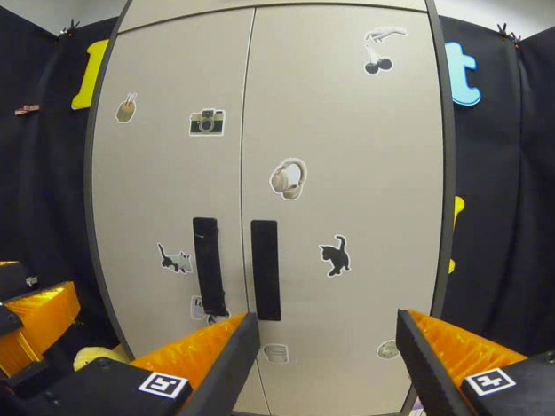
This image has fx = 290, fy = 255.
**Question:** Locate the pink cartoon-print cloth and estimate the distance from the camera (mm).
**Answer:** Pink cartoon-print cloth not found

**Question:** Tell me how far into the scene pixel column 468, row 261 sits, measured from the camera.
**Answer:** 640 millimetres

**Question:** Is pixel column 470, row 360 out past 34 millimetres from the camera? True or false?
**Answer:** True

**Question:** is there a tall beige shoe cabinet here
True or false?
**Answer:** True

